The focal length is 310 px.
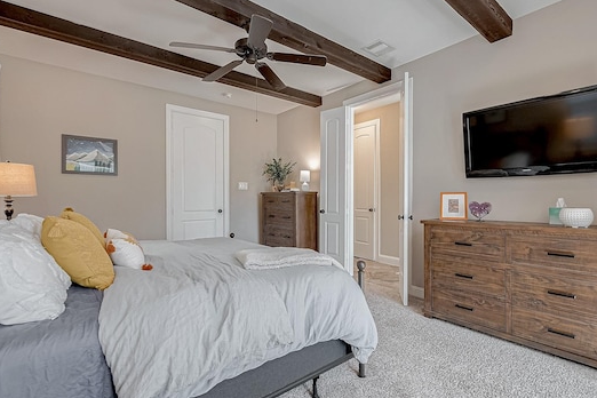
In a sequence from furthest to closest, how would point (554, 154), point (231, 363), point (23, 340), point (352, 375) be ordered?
1. point (554, 154)
2. point (352, 375)
3. point (231, 363)
4. point (23, 340)

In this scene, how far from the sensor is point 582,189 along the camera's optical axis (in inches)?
92.7

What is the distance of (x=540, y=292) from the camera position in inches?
86.2

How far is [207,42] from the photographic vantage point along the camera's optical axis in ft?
10.4

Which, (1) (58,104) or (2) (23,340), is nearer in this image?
(2) (23,340)

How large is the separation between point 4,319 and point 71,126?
3.46m

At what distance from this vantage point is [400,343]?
93.9 inches

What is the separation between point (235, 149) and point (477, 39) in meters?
3.75

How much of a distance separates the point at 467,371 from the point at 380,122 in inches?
168

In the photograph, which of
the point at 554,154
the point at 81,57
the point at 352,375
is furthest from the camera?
the point at 81,57

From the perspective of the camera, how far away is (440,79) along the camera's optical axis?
3.25 meters

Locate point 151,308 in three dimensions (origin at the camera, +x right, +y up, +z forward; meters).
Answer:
(-0.60, -0.44, 1.26)

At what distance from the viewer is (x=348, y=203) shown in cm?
421

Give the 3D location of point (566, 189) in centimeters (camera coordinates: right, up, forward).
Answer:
(218, 8, 243)

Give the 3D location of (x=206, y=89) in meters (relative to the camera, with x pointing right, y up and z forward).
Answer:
(-1.35, 1.60, 4.52)

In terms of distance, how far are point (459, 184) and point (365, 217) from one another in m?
2.69

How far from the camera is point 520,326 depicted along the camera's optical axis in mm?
2277

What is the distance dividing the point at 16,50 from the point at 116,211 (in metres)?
2.00

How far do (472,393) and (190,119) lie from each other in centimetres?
469

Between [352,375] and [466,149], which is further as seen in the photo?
[466,149]

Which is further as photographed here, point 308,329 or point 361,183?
point 361,183

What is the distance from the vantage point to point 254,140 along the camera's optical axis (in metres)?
5.55

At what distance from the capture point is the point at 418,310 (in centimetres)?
306
